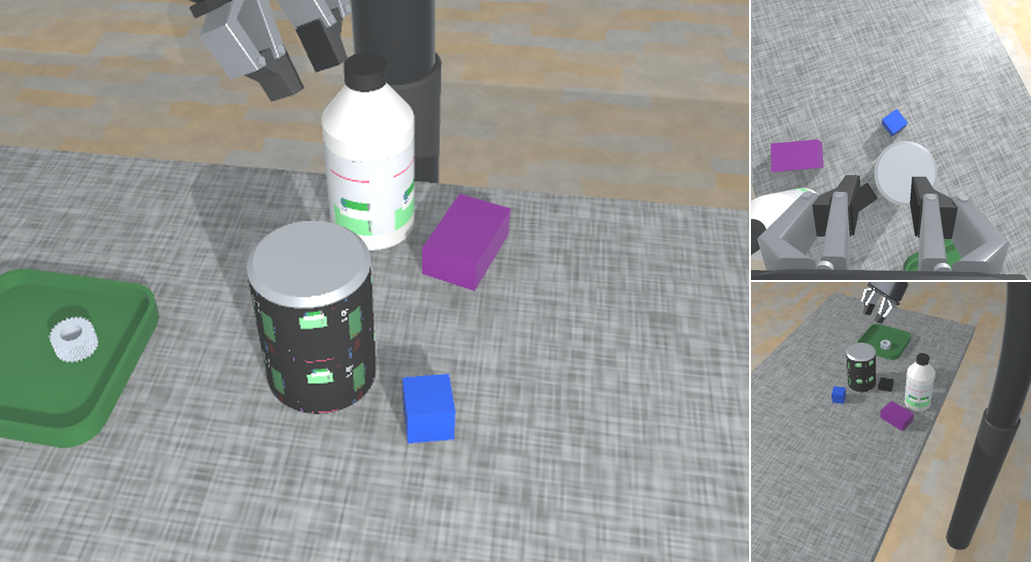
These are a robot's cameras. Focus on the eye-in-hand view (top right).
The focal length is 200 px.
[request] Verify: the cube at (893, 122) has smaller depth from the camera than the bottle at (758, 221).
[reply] No
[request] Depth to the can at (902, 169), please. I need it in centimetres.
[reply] I'd say 22.0 cm.
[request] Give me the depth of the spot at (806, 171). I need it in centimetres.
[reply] 31.5 cm from the camera.
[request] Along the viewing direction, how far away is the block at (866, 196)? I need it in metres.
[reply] Maybe 0.297 m.
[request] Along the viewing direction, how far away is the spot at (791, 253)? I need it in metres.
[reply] Around 0.062 m.
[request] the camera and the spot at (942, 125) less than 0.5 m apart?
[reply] Yes
